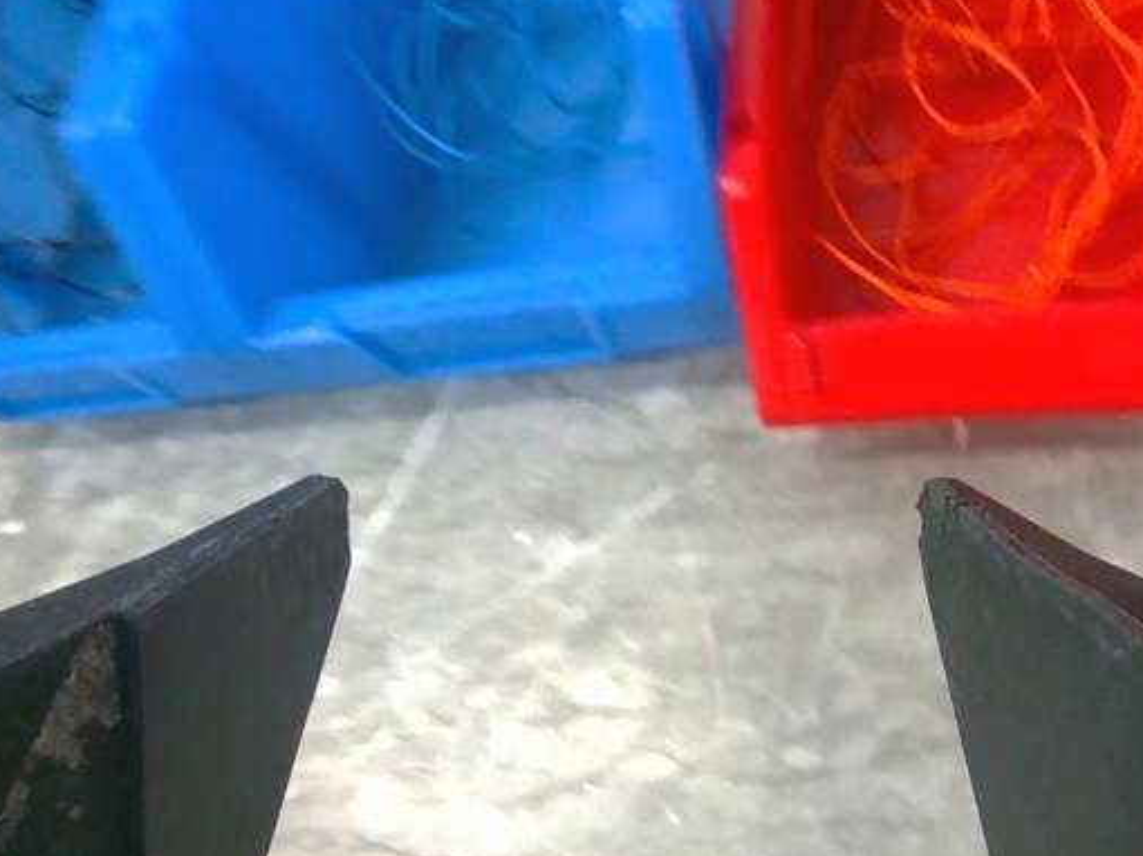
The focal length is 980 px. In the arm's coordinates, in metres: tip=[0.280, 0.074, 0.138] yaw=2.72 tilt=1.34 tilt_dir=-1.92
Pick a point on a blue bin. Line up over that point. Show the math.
Blue bin: pixel (254, 97)
Where the gripper would land: (780, 653)
Offset right in the picture ≈ -0.135 m
Offset up in the picture ≈ 0.153 m
Picture right, in the arm's axes = (cos(yaw), sin(yaw)) = (cos(2.72), sin(2.72)) = (-0.912, 0.409)
Picture up, in the arm's axes = (-sin(yaw), cos(yaw)) = (-0.409, -0.912)
Move = offset right × picture right + offset up × picture up = -0.135 × (-0.912, 0.409) + 0.153 × (-0.409, -0.912) = (0.061, -0.195) m
Goal = tip + move = (0.280, 0.074) + (0.061, -0.195) = (0.341, -0.121) m
Length of the move = √(0.061² + (-0.195)²) = 0.204 m
Lined up already (within 0.02 m)? 0.204 ≥ 0.02, so no
